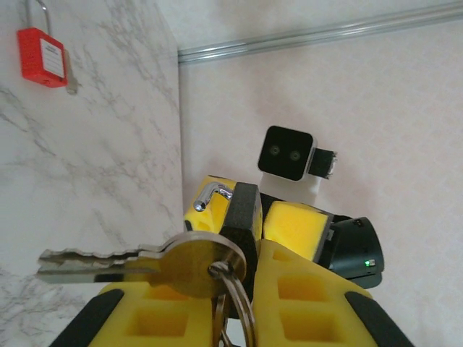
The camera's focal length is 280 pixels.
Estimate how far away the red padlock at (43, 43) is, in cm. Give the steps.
True size ≈ 3.7 cm
Opposite edges: (19, 46), (59, 42)
Size in the image = √((59 - 19)² + (46 - 42)²) = 40 px
Distance from the camera = focal length × true size / size in the image = 280 × 3.7 / 40 = 25.9 cm
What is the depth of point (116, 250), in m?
0.396
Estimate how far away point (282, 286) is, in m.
0.071
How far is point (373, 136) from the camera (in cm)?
75.8
